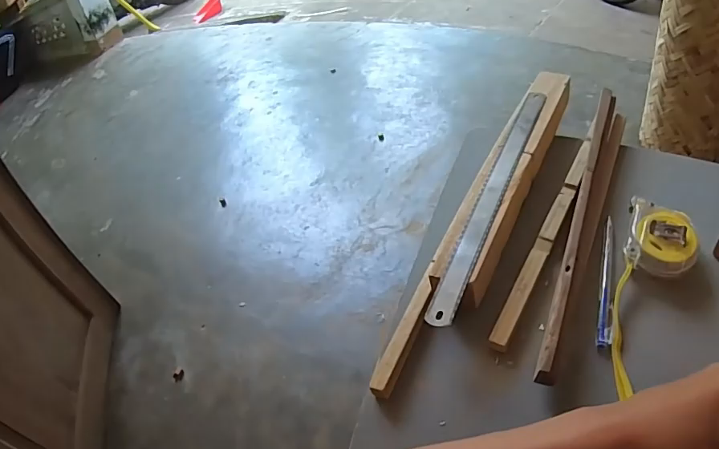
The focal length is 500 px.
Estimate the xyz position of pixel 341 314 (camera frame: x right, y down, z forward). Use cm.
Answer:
(-3.9, 18.4, 102.2)

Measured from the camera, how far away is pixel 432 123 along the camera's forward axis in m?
1.42

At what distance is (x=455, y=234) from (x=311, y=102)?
1345mm

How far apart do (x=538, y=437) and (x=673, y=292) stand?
213mm

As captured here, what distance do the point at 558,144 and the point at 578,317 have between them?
22.4cm

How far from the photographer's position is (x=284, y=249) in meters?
1.20

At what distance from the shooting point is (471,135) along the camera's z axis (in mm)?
528

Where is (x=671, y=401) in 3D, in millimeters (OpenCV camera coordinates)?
(150, 85, 195)

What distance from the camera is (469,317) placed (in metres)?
0.38

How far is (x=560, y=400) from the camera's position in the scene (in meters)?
0.32

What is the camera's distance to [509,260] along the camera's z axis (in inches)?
15.68

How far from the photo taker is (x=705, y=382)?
7.48 inches

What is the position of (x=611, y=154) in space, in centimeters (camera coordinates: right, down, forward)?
(24.7, -7.8, 44.9)

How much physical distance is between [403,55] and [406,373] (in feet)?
5.20

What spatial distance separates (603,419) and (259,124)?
1536 mm

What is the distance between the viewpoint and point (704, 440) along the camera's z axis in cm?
17.5

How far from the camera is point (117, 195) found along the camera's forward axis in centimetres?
159.8
